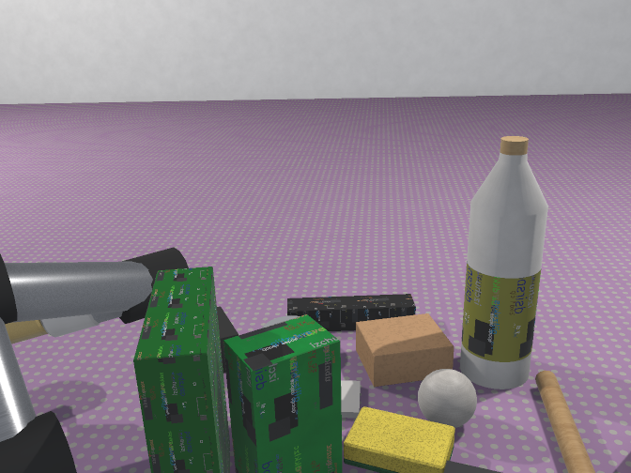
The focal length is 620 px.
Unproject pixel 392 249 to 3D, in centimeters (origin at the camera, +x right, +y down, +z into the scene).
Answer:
(15.1, 2.5, 122.1)

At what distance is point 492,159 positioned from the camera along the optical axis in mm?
1845

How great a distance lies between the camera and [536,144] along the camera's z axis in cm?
200.5

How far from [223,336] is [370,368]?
0.20 metres

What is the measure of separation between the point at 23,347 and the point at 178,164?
1.06 m

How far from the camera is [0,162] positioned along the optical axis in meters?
1.99

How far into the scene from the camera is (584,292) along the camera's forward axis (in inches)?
40.38

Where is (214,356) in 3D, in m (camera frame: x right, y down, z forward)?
(-0.090, 0.107, 0.547)

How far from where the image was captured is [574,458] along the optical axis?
63.2 cm

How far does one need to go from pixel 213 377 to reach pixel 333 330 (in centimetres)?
42.7

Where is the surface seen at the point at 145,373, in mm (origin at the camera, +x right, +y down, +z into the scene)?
(-130, 104, 466)

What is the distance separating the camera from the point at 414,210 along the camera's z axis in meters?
1.43

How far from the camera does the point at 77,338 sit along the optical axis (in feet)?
3.05

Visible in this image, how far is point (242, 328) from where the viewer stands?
3.102 ft

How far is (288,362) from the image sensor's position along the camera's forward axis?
0.56 m

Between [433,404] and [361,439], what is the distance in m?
0.09

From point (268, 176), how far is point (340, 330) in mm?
884
